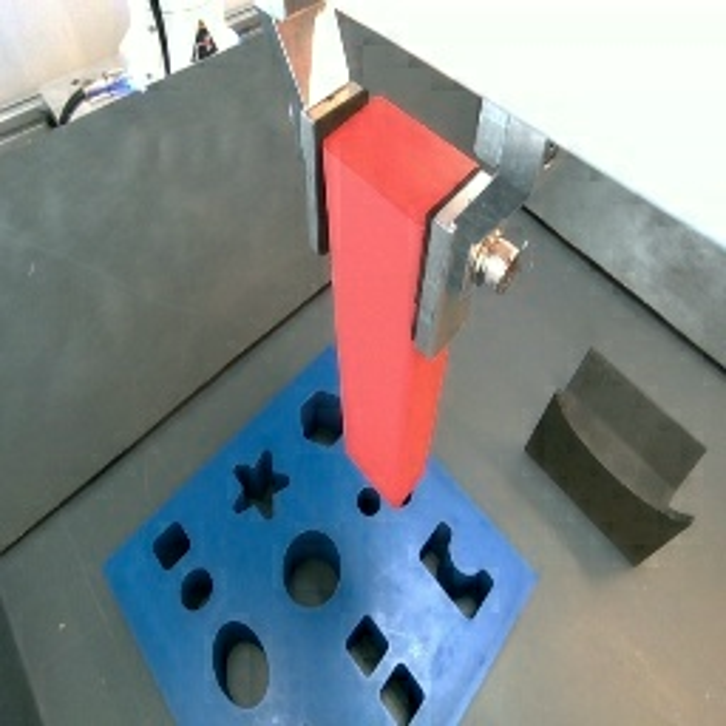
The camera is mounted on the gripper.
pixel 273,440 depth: 14.6 inches
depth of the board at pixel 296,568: 14.3 inches
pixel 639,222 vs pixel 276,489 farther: pixel 639,222
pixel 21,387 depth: 14.3 inches
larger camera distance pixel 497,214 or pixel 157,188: pixel 157,188
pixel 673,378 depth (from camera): 18.9 inches
